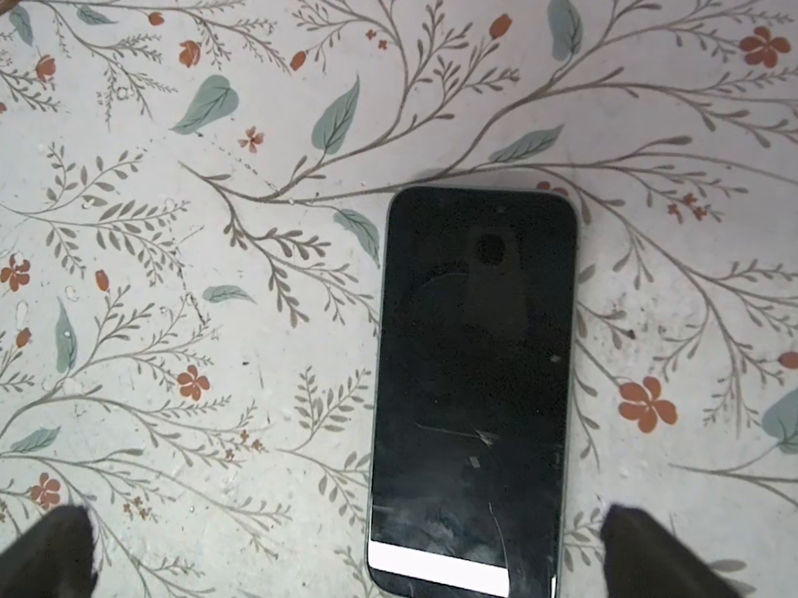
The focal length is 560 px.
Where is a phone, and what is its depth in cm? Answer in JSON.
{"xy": [480, 260], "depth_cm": 20.7}
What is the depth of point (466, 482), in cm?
20.4
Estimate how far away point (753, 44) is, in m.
0.200
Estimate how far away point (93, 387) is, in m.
0.251
